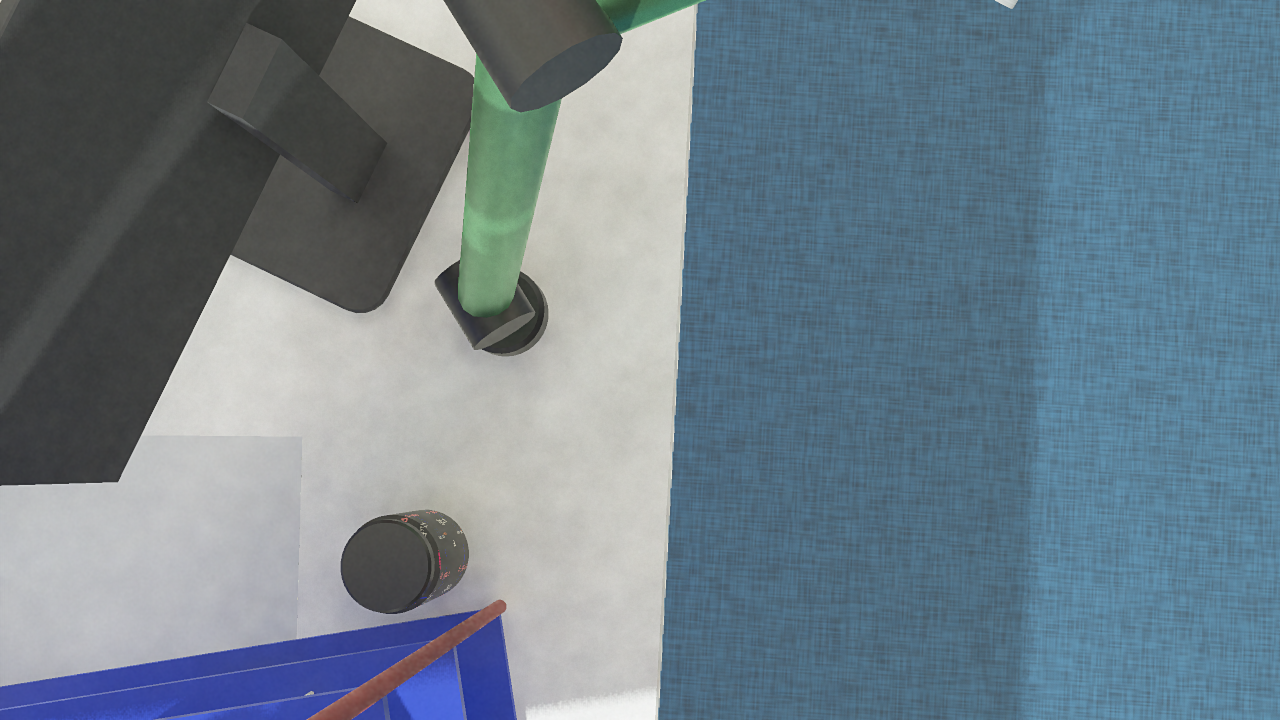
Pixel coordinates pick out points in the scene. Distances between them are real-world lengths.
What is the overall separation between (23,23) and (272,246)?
0.47 m

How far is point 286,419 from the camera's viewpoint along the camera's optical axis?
3.599 feet

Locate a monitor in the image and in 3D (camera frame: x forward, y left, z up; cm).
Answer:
(175, 186), at (84.4, 29.2, 10.9)

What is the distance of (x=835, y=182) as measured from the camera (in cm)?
181.3

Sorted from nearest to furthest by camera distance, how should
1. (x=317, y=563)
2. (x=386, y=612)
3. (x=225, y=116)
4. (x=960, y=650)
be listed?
1. (x=225, y=116)
2. (x=386, y=612)
3. (x=317, y=563)
4. (x=960, y=650)

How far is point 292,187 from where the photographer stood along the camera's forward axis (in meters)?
1.10

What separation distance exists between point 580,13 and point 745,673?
1.38m

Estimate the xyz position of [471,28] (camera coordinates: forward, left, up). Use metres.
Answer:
(0.527, 0.066, 0.130)

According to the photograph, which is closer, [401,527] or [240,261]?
[401,527]

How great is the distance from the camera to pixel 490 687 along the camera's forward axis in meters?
1.06

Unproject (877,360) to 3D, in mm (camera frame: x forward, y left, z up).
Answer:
(1791, -316, -1)

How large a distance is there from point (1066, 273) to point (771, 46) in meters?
0.50

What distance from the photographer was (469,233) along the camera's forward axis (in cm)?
79.1

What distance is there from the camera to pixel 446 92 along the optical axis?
1.10 meters

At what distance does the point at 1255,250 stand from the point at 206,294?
1390 millimetres

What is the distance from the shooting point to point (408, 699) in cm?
87.6

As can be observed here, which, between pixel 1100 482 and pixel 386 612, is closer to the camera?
pixel 386 612

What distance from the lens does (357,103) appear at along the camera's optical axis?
1.10 metres
